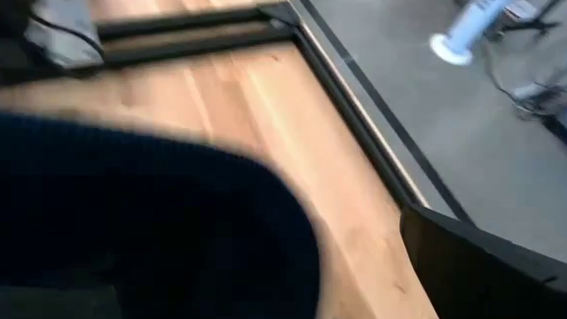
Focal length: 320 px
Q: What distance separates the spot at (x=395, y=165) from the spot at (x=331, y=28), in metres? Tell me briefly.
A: About 1.96m, straight-line.
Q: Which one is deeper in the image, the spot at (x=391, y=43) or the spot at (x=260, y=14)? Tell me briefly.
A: The spot at (x=391, y=43) is further.
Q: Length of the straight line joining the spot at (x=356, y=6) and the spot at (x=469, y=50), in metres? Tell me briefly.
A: About 0.87m.
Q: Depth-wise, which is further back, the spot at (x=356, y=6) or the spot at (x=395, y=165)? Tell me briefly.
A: The spot at (x=356, y=6), I'd say.
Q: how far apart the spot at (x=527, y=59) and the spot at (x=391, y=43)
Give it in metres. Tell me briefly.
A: 1.12m
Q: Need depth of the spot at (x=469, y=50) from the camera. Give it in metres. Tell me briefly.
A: It's roughly 2.31m from the lens.
